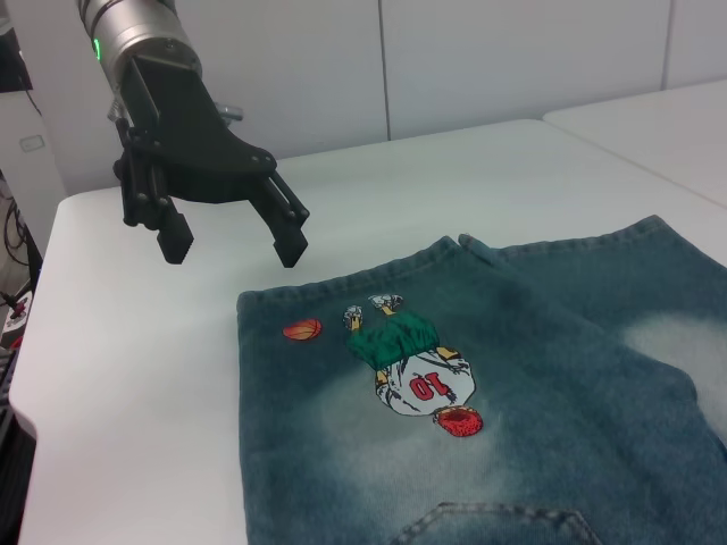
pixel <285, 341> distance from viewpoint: 0.480 m.
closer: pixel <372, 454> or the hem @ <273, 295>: Pixel <372, 454>.
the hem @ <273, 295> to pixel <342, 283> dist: 0.056 m.
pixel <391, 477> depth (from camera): 0.363 m.
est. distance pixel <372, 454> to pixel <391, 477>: 0.020 m.
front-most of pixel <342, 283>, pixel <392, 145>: Pixel <342, 283>.
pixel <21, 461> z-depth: 0.414 m.
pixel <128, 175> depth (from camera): 0.398 m.
